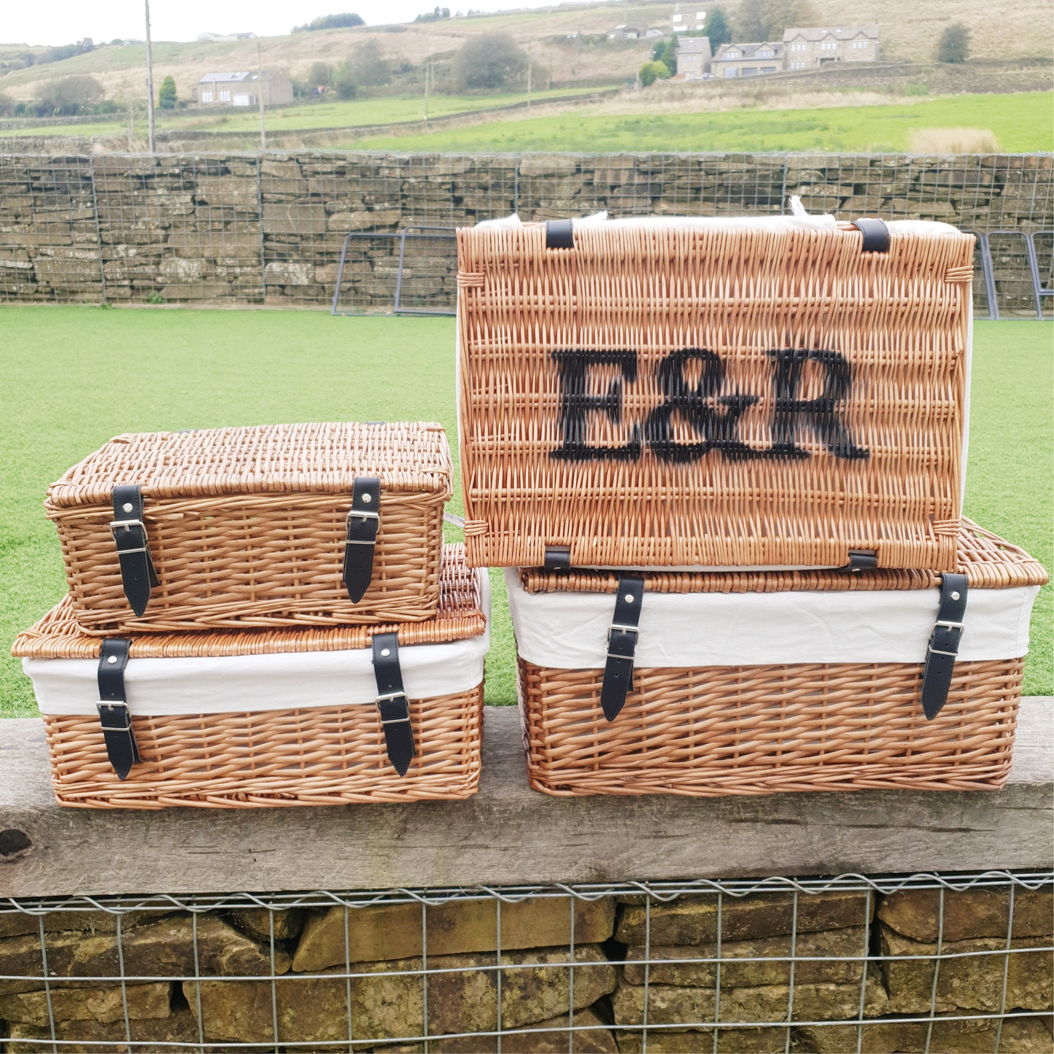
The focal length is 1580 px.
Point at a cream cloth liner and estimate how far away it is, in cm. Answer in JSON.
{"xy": [766, 627], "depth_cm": 135.8}
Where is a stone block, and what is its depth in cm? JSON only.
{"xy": [405, 996], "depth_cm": 147.9}
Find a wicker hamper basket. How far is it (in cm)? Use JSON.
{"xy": [776, 677], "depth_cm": 137.8}
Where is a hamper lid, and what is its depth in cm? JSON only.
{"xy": [971, 560], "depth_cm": 139.1}
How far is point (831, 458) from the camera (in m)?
1.33
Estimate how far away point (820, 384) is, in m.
1.32
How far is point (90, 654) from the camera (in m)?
1.33
